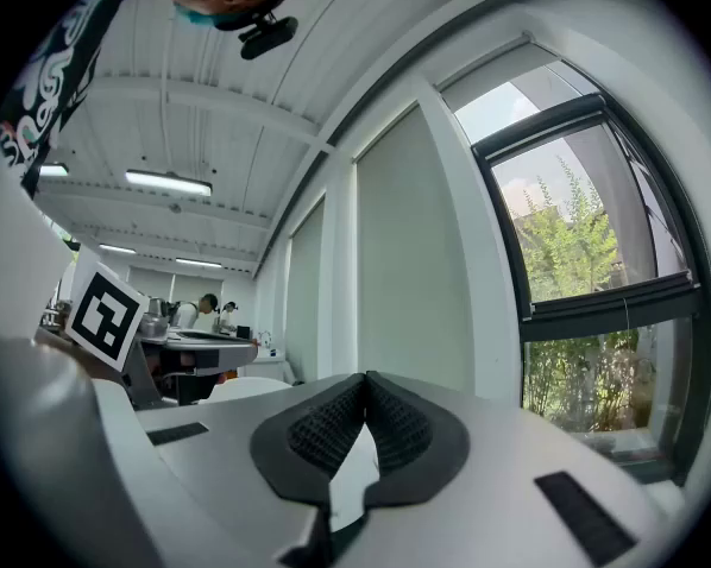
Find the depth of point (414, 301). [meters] 0.877 meters
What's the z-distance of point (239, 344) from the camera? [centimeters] 17.8 centimeters
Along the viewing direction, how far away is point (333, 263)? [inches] 49.8 inches
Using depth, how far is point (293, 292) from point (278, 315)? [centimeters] 64.9 centimeters
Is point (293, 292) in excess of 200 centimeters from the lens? yep
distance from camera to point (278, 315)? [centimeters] 291.9 centimeters
